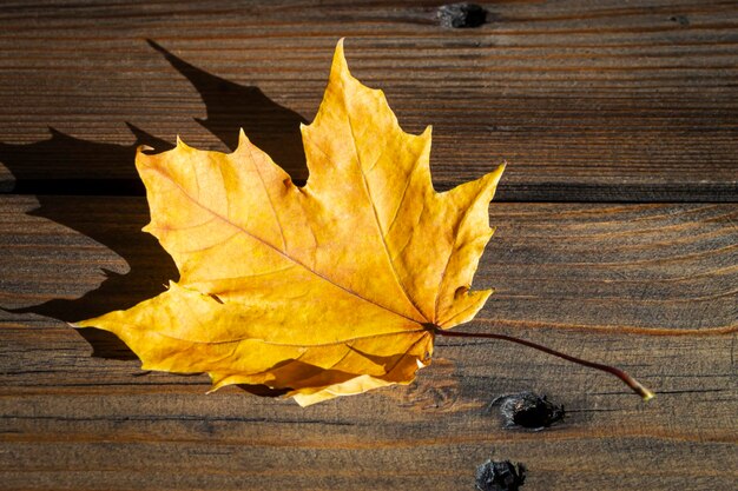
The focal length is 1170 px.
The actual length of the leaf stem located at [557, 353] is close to 0.061 metres.
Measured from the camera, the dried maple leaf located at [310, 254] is 0.333 metres away.
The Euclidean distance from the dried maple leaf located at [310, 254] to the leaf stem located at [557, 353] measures 0.075 metres.
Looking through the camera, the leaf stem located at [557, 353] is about 0.330 metres away.
